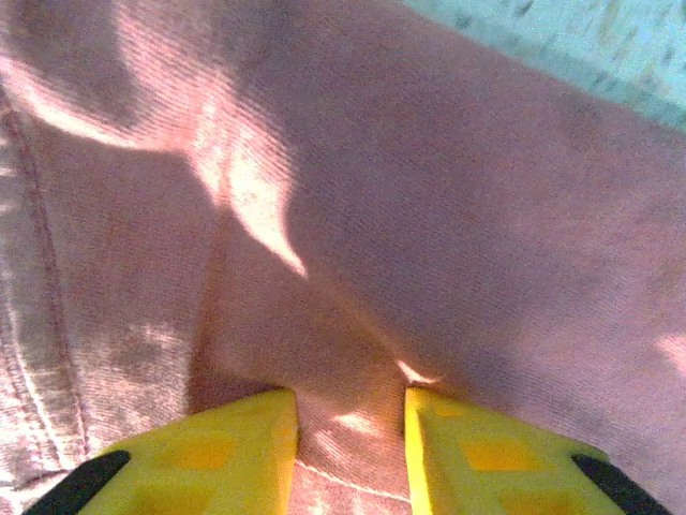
Operator: Please tell me the depth of point column 400, row 391 as seen from the camera.
A) 9 cm B) 18 cm
Robot: A
Operator: Please tell me the depth of the pink cloth at pixel column 348, row 430 as seen from the camera.
A) 14 cm B) 9 cm
Robot: B
Operator: Please tell me the depth of point column 405, row 371 as seen from the camera.
A) 9 cm B) 6 cm
Robot: A
